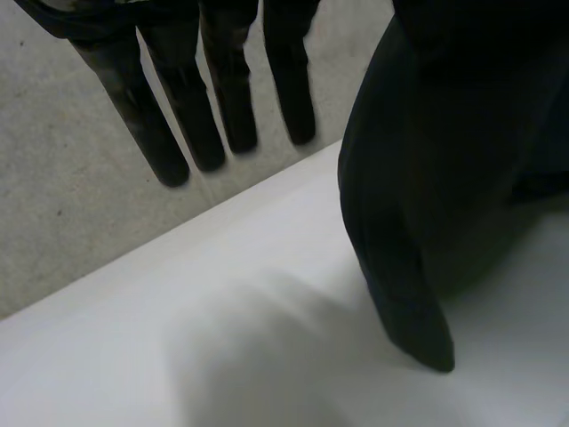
What's the camera's distance to the point at 305,294? Give it in centimetres.
=> 30.7
What's the camera depth reading for the point at 348,277? Give it in centimetres.
=> 30.6
What's the depth to the point at 253,84? Give it in centimetres.
=> 61.7
How far is the point at 203,307 from me, looking through this camera? Give it in centimetres.
=> 34.5
Is the point at 321,344 nearer the camera than the point at 65,156, or is it the reverse?
=> point at 321,344
How much distance lies between the point at 203,307 and the point at 253,84, point to point? Give it in centimetres.
=> 42.3
Camera-to-point at 275,391 range? Give it in centimetres.
=> 23.2
Distance between the point at 348,277 and the point at 275,391 please
Give it in centimetres.
=> 11.6
